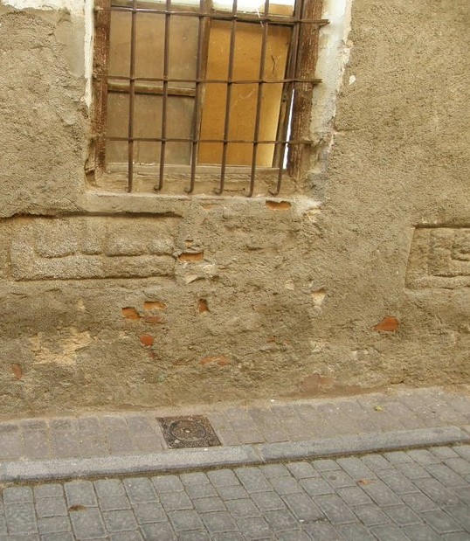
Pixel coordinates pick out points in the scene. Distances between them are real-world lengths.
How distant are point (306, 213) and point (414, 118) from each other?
0.80m

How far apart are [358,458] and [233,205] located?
146 cm

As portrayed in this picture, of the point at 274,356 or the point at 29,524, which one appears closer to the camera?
the point at 29,524

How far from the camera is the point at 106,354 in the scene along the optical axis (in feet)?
12.0

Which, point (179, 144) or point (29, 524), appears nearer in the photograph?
point (29, 524)

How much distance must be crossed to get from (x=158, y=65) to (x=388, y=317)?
6.38ft

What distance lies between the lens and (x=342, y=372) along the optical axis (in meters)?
4.07

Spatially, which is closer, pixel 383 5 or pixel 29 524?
pixel 29 524

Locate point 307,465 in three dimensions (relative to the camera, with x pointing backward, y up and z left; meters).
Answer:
(-3.41, -0.97, -0.36)

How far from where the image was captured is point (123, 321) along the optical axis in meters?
3.63

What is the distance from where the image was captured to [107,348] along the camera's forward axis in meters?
3.64

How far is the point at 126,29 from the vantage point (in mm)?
3549

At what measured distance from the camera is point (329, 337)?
3994mm

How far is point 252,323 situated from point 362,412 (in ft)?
2.68

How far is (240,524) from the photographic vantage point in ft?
9.47

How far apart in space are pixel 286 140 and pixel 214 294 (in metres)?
0.96

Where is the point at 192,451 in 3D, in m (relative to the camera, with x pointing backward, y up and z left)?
(-3.40, -0.89, 0.21)

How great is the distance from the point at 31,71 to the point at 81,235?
0.82 meters

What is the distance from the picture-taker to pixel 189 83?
3.71 m

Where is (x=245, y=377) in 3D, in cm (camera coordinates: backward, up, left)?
(-392, -61, -6)

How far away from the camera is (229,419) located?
375cm
